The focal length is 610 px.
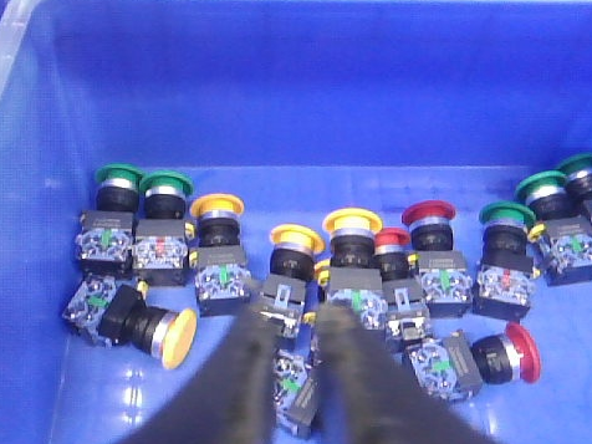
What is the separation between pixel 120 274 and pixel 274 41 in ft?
0.594

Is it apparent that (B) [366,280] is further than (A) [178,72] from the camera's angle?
No

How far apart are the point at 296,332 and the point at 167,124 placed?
17.5cm

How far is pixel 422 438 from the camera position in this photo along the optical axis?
72mm

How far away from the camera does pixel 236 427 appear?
78mm

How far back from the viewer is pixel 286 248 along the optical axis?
0.406 metres

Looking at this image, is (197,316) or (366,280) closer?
(366,280)

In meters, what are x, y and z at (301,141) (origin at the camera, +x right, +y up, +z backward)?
(0.004, 0.061, -0.457)

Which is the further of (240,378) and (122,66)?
(122,66)

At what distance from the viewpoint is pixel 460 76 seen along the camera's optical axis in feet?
1.352

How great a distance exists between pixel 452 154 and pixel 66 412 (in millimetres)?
327

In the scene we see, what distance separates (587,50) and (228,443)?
0.407m

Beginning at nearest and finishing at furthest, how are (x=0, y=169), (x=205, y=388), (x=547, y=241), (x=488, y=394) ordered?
(x=205, y=388) < (x=0, y=169) < (x=488, y=394) < (x=547, y=241)

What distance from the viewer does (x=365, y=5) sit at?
1.184 ft

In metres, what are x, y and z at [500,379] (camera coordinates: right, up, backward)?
(0.125, -0.096, -0.378)

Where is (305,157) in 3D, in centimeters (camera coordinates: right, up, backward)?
(0.7, 5.0, -47.2)

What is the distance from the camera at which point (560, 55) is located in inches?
15.82

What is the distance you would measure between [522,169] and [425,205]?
11.5 centimetres

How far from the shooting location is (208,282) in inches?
15.62

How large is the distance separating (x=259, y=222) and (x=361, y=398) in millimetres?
374

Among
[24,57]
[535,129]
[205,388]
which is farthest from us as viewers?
[535,129]

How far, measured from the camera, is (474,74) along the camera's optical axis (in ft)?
1.348

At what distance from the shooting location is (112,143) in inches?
17.41
